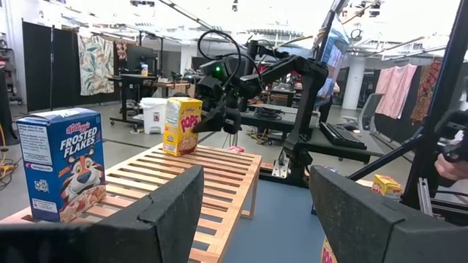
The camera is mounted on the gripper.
If the camera had to dodge the small blue cardboard cereal box at pixel <61, 134>, which way should it dodge, right or left?

Right

Assuming grippers parked at each side edge of the image and the closer one picks things up, will the right gripper pick up the small blue cardboard cereal box at pixel <61, 134>?

No

